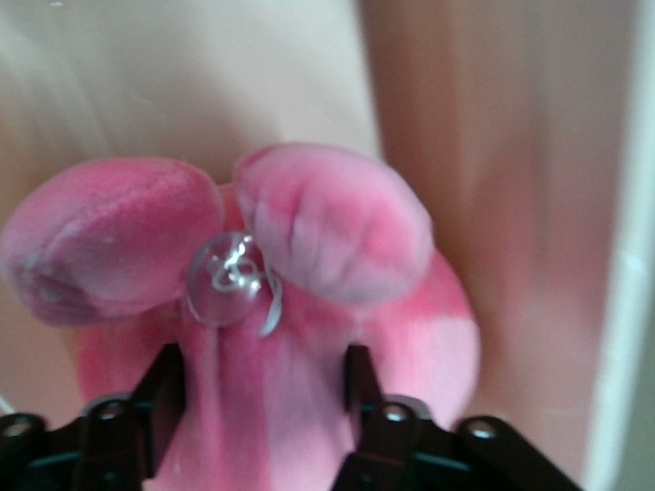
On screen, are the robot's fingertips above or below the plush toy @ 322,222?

Below.

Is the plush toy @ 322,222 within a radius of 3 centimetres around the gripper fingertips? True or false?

False.

